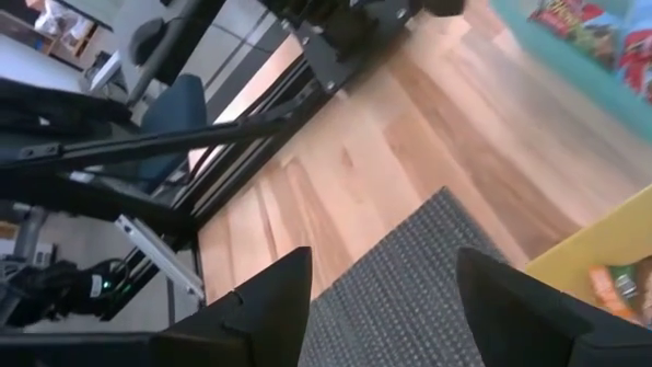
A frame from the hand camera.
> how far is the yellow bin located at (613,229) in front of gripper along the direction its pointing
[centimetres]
6.8
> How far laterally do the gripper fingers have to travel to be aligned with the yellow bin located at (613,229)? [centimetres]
12.4 right
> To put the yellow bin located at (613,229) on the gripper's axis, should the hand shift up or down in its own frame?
down
